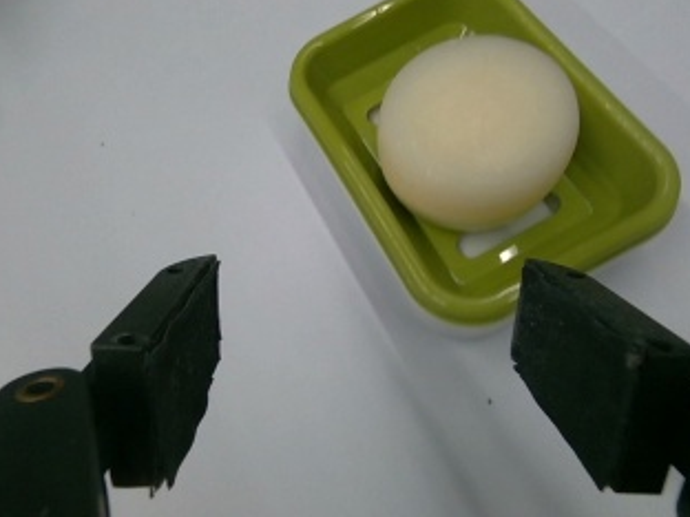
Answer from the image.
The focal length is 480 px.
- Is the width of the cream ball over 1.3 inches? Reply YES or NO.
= YES
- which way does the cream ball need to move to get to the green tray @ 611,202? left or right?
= right
